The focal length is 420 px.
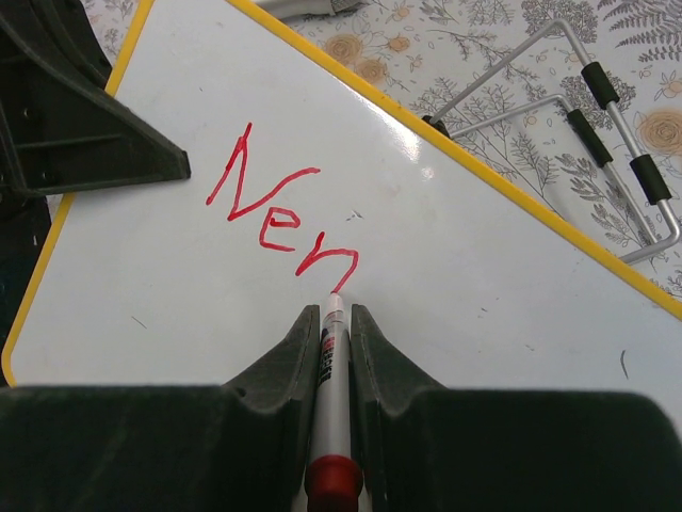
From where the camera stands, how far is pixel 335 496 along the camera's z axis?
7.1cm

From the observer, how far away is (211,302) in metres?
0.216

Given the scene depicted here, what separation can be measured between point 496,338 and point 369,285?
0.201 ft

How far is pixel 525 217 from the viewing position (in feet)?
0.566

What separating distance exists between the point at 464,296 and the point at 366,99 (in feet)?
0.312

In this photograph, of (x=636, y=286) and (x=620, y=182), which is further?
(x=620, y=182)

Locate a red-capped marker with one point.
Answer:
(330, 363)

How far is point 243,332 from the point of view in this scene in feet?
0.704

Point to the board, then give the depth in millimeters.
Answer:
(448, 277), 185 millimeters

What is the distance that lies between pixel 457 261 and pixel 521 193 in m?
0.038

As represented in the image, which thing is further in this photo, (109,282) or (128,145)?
(109,282)

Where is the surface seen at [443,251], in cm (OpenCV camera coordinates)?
(4.5, -0.4, 18.4)

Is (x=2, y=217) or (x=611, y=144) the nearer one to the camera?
(x=611, y=144)

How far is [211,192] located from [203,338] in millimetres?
77

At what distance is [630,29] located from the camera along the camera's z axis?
1.178ft

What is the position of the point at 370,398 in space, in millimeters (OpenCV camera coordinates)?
(5, 24, 74)

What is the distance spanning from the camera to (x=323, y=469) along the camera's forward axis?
0.078 metres

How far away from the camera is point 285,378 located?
85 millimetres

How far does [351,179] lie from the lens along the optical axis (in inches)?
7.35
